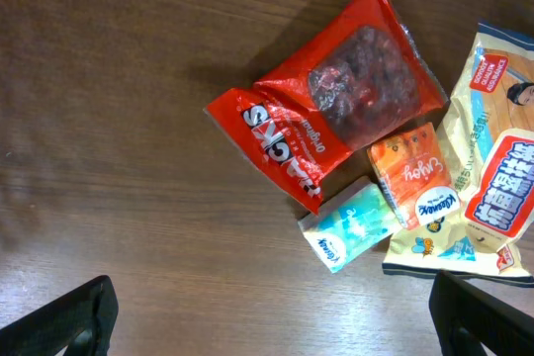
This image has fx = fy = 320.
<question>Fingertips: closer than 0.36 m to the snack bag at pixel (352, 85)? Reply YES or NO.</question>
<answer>YES.</answer>
